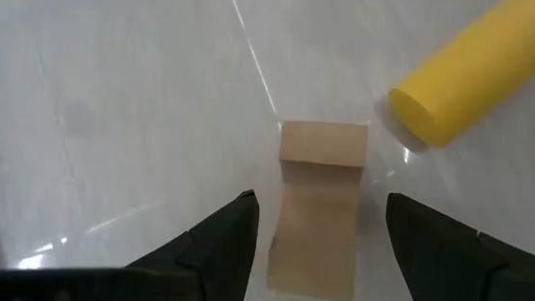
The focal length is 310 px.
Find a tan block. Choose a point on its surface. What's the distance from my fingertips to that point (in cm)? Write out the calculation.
Where the fingertips would meet: at (324, 205), depth ≈ 11.0 cm
Tan block: at (320, 191), depth ≈ 11.4 cm
Ahead = object depth − fingertip depth = 11.4 − 11.0 = 0.4 cm
Right of the fingertips ≈ -0.1 cm
Down from the fingertips ≈ -0.4 cm
Distance = √(ahead² + right² + down²) = √(0.4² + (-0.1)² + (-0.4)²) = 0.6 cm
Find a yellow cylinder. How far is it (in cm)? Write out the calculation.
Pixel: (484, 62)
Opposite edges: (456, 35), (506, 98)
Size in pixels = √((506 − 456)² + (98 − 35)²) = 80 px
Physical size ≈ 2.8 cm
Distance = focal length × physical size / size in pixels = 310 × 2.8 / 80 = 10.8 cm
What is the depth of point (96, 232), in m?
0.143
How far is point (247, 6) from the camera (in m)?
0.144
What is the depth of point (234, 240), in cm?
7.8
